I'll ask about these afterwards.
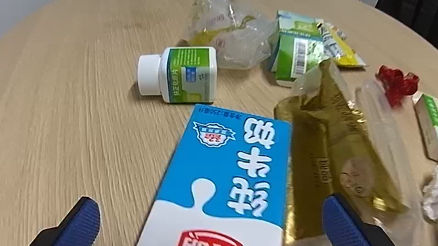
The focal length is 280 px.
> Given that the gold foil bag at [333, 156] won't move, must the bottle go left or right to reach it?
right
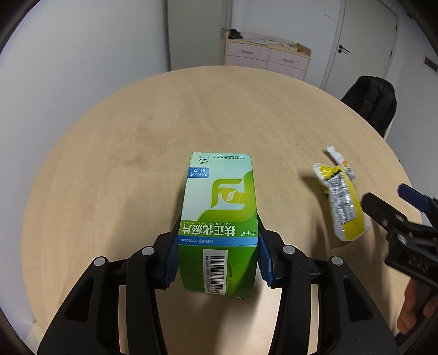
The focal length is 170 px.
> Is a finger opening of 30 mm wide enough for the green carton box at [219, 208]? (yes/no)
no
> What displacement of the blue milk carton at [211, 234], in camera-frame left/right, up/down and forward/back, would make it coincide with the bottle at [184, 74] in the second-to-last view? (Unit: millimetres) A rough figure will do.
left by 22 mm; up by 89 mm; forward by 104 mm
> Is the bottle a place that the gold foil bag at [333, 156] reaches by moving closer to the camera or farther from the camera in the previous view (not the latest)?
farther
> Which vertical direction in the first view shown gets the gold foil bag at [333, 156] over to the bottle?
up
